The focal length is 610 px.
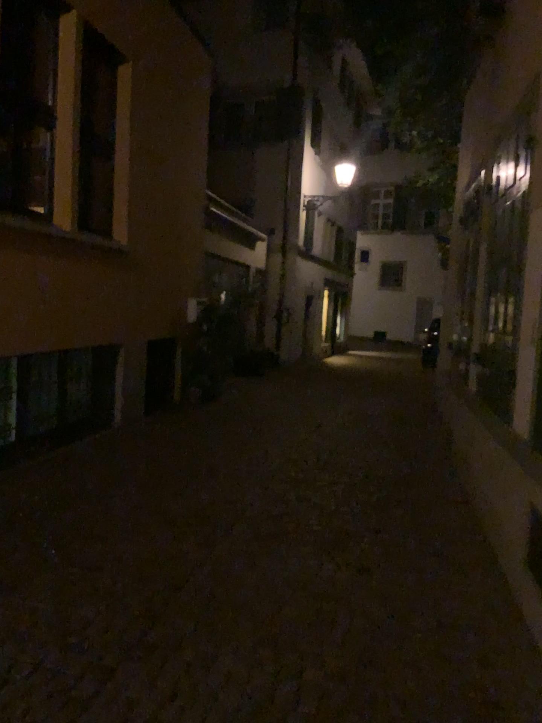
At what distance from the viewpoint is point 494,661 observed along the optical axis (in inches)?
108

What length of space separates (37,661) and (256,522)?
199cm

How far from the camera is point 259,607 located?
3186mm

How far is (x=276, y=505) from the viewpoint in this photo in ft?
15.6

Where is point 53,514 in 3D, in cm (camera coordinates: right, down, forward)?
(-148, 110, 414)

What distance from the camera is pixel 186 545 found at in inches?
153

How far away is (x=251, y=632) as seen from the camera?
9.66ft

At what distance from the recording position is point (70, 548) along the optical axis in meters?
3.69

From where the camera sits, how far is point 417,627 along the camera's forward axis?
3.02 metres

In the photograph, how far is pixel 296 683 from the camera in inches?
101

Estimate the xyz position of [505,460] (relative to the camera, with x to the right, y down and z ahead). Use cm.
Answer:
(152, 69, 392)

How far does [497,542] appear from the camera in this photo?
3688 mm

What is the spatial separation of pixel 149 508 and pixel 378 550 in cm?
168

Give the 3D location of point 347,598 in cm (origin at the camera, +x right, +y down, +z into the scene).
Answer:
(42, 133, 330)
